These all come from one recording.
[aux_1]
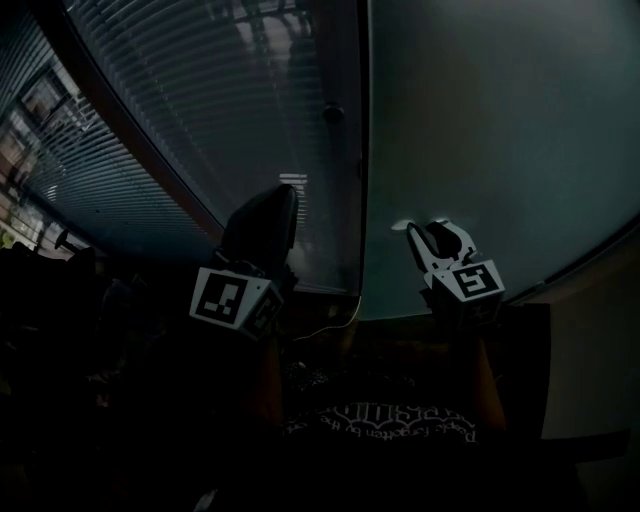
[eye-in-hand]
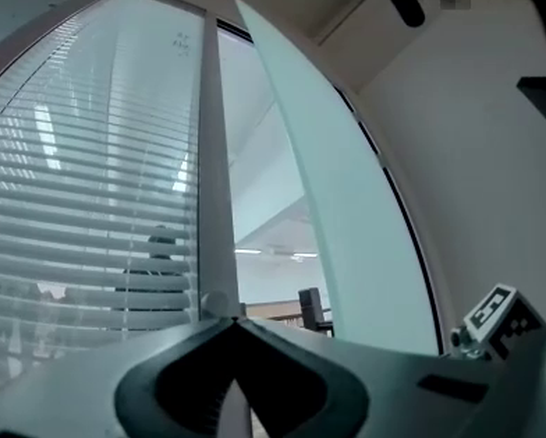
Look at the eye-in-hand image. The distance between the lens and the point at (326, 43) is 191 centimeters.
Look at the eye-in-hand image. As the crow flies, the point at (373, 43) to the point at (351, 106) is 110 centimeters.
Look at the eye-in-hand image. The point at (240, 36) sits 79 centimeters from the camera.
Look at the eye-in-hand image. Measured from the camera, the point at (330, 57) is 189 centimeters away.
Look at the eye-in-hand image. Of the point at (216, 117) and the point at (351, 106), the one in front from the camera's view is the point at (216, 117).
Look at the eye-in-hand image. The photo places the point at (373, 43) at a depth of 152 centimeters.
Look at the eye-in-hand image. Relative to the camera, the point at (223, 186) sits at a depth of 31 centimeters.
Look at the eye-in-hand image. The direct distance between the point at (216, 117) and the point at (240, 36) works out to 78 centimeters.
